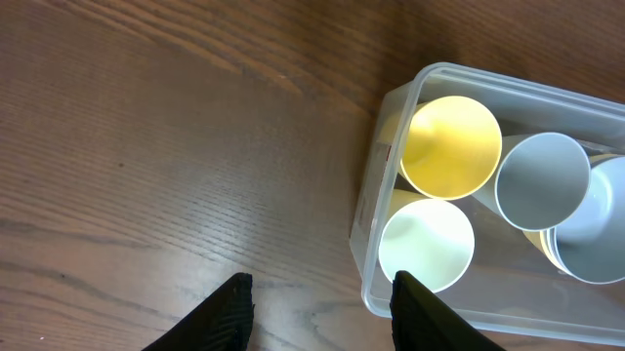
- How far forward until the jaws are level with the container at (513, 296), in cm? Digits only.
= 19.3
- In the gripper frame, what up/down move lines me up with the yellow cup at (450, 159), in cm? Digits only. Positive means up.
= -3.6
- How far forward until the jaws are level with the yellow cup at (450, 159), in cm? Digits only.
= 18.3
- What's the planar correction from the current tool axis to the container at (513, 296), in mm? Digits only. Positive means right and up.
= (228, -212)
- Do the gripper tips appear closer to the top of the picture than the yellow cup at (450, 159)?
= no
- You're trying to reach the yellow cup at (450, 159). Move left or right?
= right
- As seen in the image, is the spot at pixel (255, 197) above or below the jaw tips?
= above
